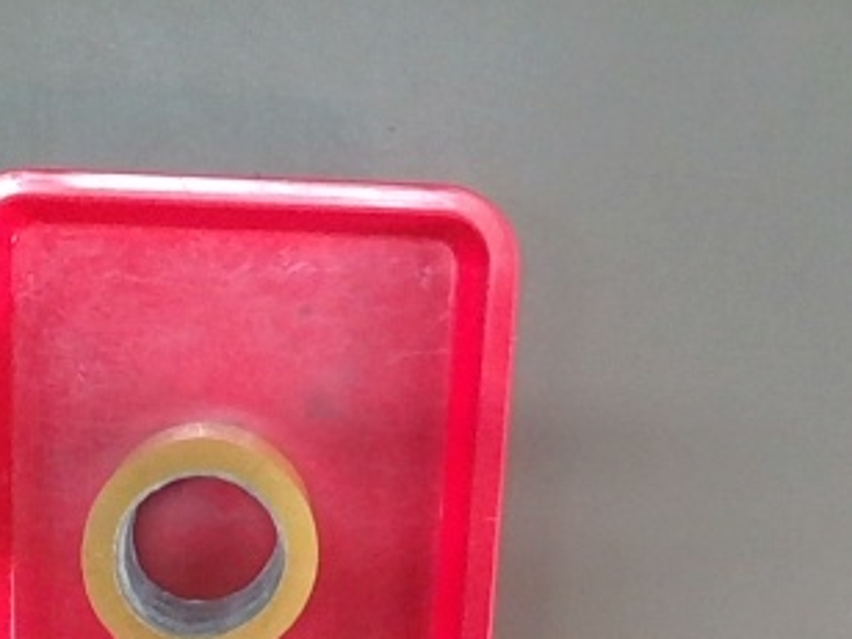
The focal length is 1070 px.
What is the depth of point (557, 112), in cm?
51.5
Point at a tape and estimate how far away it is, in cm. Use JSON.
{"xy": [164, 626], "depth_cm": 51.1}
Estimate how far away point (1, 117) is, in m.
0.514
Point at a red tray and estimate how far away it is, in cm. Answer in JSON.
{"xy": [211, 336], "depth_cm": 53.1}
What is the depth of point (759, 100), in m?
0.514
